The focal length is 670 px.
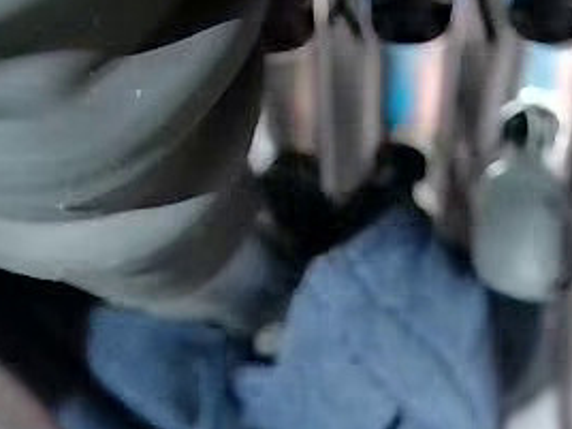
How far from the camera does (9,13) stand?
5.0 centimetres

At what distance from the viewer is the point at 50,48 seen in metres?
0.06

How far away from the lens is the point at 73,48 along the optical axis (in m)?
0.06

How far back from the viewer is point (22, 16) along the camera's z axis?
5.1 centimetres

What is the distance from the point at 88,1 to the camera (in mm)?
54

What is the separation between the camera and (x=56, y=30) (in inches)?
2.14

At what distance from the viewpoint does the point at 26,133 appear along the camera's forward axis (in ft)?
0.21

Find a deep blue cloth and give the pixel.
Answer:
[353, 380]
